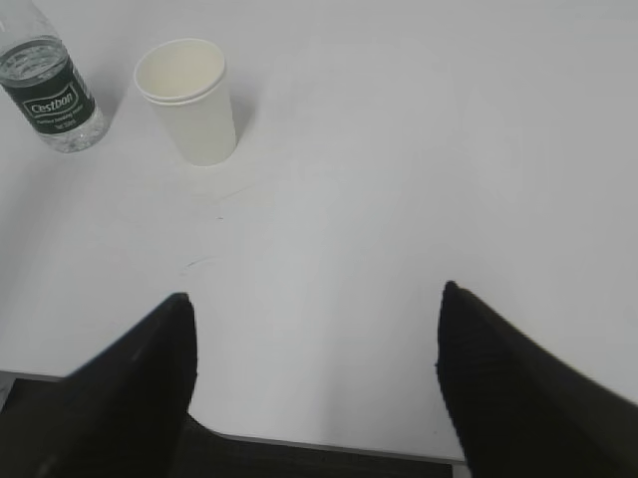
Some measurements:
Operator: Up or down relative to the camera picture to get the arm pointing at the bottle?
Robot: Move up in the image.
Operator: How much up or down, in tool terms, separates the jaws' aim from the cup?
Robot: About 0.6 in up.
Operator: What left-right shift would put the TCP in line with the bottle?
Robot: Close to 8.4 in left.
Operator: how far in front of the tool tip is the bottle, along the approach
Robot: 12.3 in ahead.
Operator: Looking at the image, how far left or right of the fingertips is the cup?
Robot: Around 4.2 in left.
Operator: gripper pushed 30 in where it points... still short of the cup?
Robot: no
